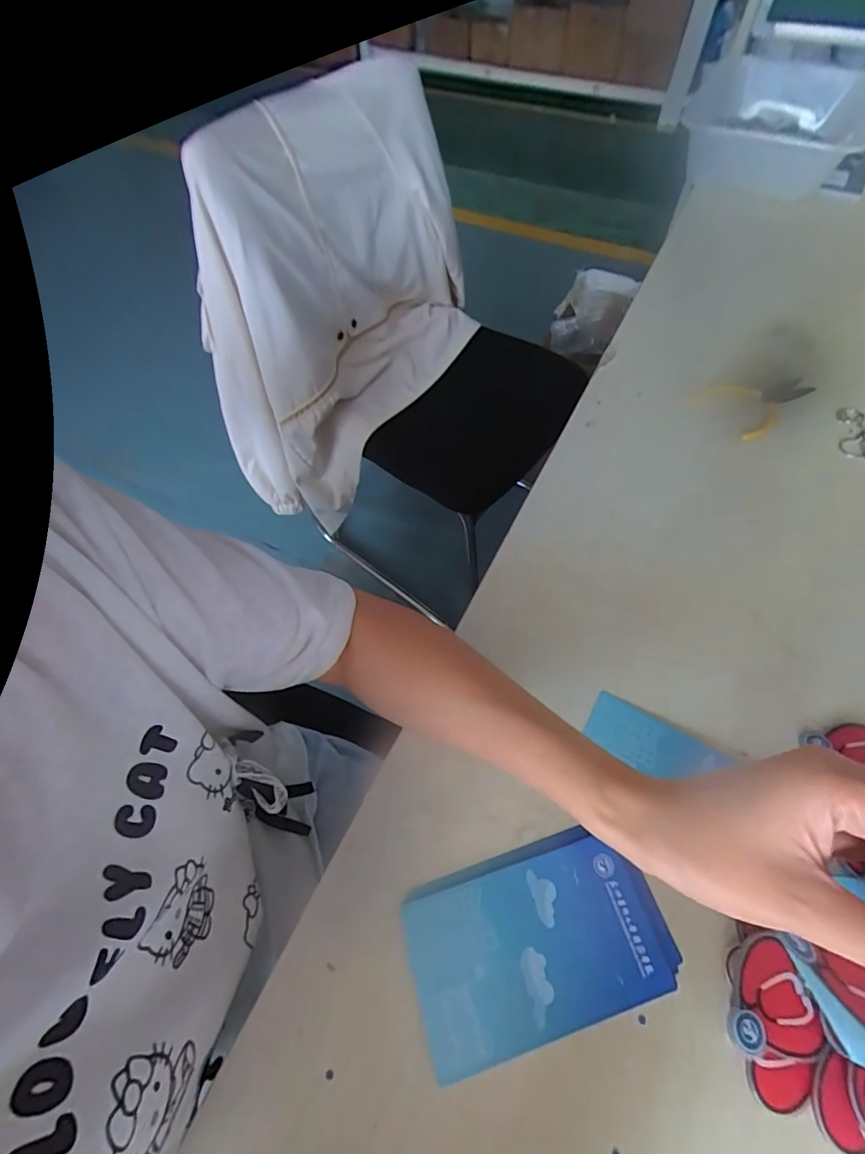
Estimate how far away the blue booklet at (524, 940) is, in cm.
27.4
